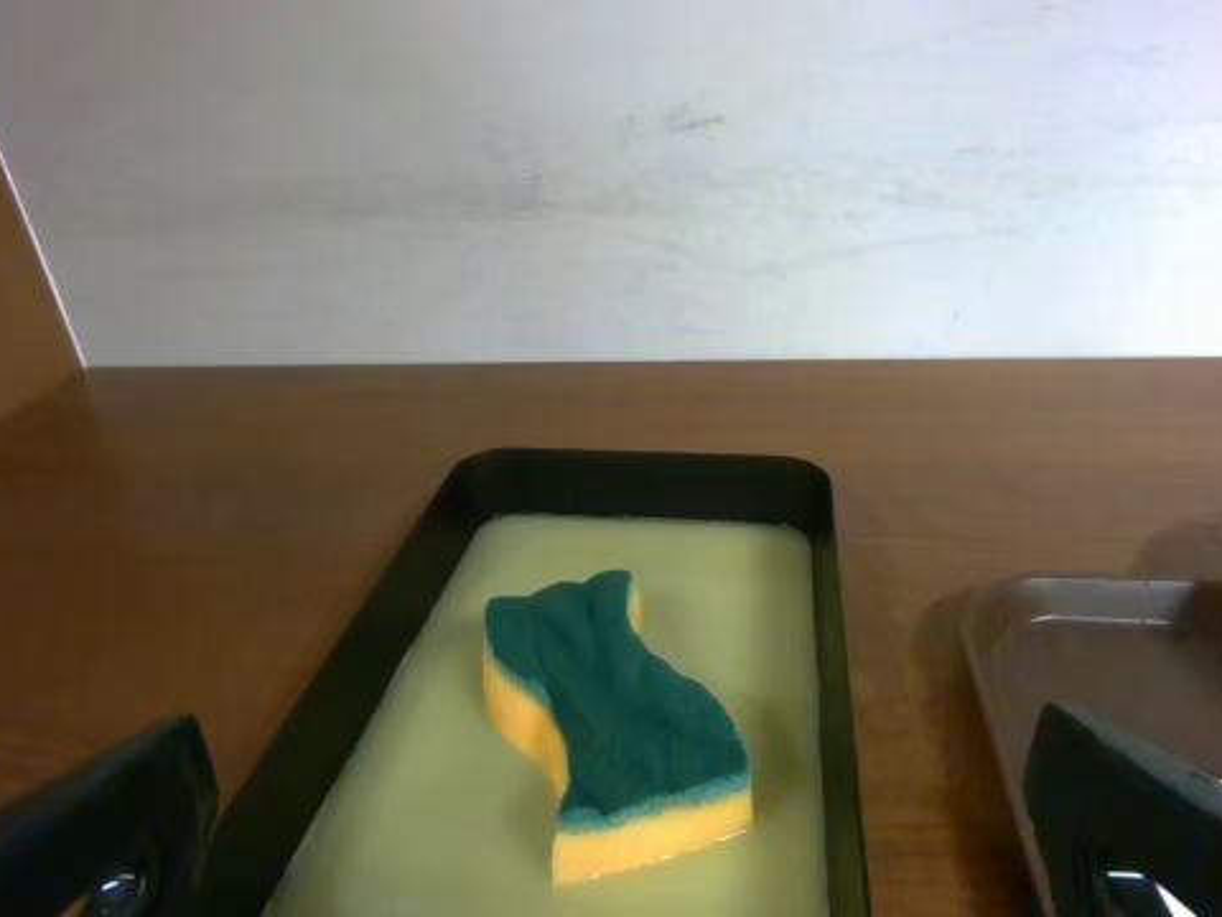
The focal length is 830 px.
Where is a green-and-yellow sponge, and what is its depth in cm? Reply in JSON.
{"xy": [627, 729], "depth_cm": 27.5}
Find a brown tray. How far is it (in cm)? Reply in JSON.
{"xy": [1151, 650], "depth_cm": 33.5}
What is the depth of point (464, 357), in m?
0.66
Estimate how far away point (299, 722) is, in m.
0.28
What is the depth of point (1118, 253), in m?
0.56
